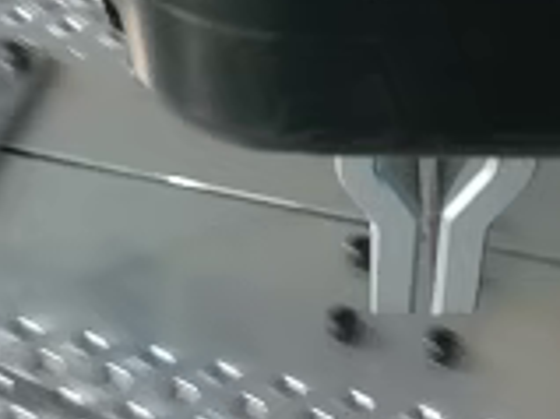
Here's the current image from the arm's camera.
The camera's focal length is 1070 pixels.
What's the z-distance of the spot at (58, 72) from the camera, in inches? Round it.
16 in
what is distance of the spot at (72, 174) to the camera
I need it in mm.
368 mm
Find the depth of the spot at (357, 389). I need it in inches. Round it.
12 in
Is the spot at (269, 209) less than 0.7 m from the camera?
yep
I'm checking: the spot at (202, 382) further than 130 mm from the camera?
yep
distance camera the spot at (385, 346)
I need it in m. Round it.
0.32 m
